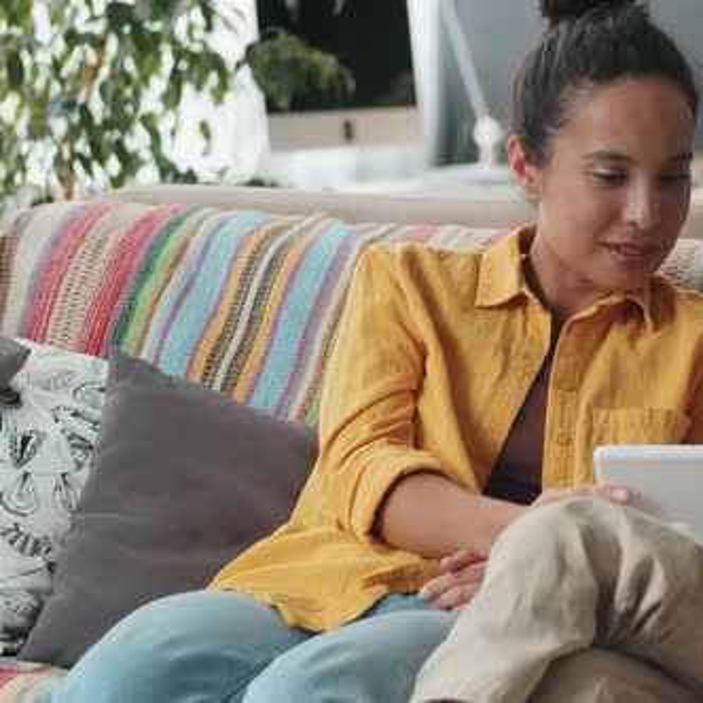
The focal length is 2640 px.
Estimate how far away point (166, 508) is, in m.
2.278
